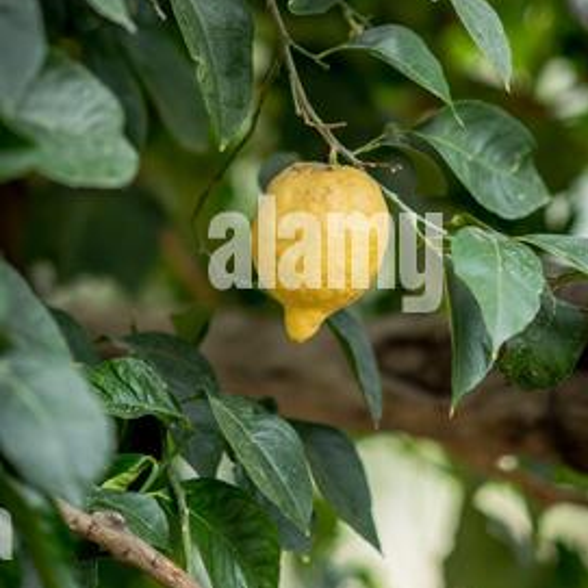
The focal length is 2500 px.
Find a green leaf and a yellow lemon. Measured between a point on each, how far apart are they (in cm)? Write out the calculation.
Green leaf: pixel (218, 46), depth ≈ 139.1 cm
Yellow lemon: pixel (320, 241), depth ≈ 132.4 cm
Difference in the image plane ≈ 12.4 cm
Depth difference = 139.1 - 132.4 = 6.7 cm
Total distance = √(difference in the image plane² + depth difference²) = √(12.4² + 6.7²) = 14.1 cm
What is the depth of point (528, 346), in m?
1.411
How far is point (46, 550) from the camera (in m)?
1.107
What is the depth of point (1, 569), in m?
1.284
